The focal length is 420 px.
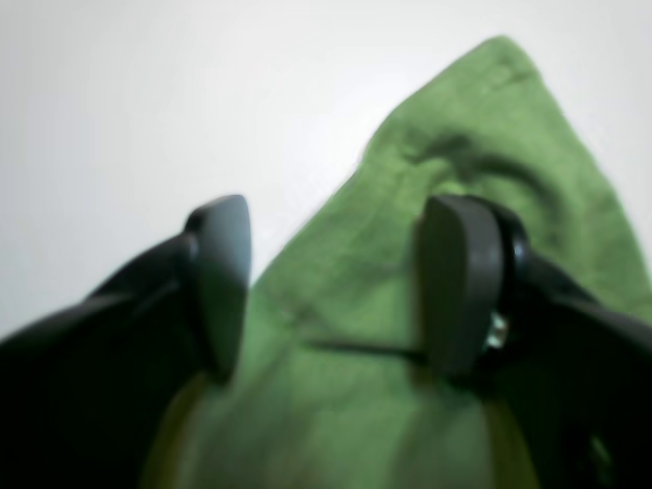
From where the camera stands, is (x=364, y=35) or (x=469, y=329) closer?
(x=469, y=329)

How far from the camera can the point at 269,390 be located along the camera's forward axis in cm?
11.7

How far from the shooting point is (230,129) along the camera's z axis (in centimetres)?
14.6

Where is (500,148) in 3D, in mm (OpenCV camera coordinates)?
(51, -28, 122)

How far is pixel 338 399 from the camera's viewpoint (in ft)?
0.379

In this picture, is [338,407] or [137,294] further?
[338,407]

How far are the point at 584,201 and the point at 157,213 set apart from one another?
0.132 metres

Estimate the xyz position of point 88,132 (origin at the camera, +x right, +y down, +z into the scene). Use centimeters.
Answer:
(-8.2, -3.9, 15.0)

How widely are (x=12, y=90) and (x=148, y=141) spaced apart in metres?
0.057

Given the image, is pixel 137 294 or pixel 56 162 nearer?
pixel 137 294

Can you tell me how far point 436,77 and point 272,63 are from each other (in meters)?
0.057

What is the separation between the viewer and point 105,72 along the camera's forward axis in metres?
0.154

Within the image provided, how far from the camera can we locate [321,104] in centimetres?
14.5

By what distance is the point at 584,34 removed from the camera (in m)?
0.140

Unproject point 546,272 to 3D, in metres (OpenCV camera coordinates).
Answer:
(0.041, 0.005, 0.077)

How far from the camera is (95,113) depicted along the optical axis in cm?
15.1

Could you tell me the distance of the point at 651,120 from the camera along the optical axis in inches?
5.23

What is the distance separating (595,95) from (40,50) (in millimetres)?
196

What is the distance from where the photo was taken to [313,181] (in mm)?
140

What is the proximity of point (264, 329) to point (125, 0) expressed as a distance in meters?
0.134

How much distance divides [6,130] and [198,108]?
0.069 metres
